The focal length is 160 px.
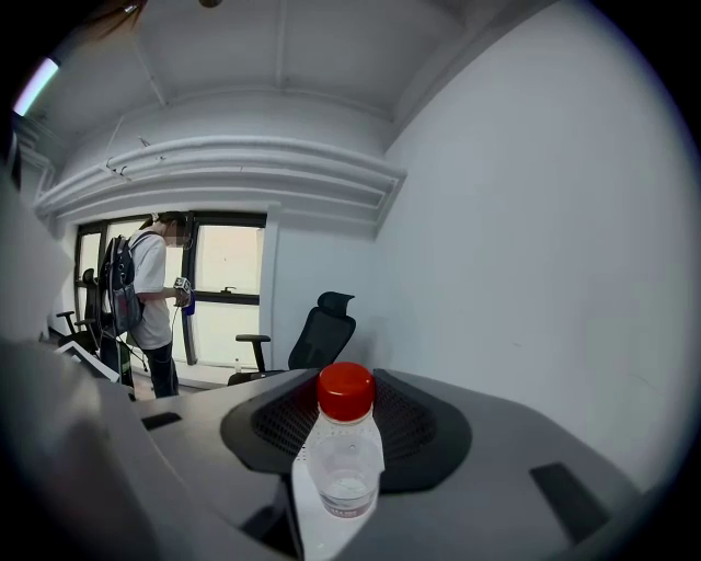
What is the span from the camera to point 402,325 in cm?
106.3

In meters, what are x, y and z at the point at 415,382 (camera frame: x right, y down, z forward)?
(0.035, 0.051, 0.078)

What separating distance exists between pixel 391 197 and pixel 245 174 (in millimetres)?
1283

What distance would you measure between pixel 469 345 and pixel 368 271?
1.123 m

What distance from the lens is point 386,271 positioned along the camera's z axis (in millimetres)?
1334

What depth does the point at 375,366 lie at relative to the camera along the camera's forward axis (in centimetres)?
135.4

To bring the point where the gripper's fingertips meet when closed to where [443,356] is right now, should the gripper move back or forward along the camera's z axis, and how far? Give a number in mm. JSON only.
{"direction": "forward", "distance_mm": 614}

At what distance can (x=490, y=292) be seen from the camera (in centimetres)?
53.5

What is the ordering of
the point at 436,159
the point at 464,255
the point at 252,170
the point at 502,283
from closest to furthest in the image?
the point at 502,283, the point at 464,255, the point at 436,159, the point at 252,170

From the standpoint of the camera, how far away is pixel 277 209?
51.96 inches

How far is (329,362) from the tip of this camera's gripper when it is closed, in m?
0.937

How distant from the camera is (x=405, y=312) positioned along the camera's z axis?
3.440ft

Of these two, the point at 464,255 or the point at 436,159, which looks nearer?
the point at 464,255

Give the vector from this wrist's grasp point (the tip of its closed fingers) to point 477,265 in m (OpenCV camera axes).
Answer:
(0.546, -0.142, 0.492)

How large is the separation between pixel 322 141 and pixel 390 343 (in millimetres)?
1895

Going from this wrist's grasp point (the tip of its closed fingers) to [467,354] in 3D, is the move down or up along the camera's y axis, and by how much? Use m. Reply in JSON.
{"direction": "down", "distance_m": 0.239}

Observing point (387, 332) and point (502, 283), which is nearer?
point (502, 283)

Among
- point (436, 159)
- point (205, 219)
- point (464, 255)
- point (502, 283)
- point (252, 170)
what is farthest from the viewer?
point (205, 219)

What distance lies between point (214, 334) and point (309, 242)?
142.6 cm

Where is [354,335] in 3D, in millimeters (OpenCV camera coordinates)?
(48, 484, 1590)

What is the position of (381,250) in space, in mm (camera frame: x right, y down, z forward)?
(286, -320, 1432)

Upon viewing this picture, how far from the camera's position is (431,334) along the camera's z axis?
0.819m

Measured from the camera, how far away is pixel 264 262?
4.381 ft

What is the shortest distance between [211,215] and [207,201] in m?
0.202

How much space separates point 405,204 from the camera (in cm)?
111.4

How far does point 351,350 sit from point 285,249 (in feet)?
3.737

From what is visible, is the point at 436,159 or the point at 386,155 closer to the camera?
the point at 436,159
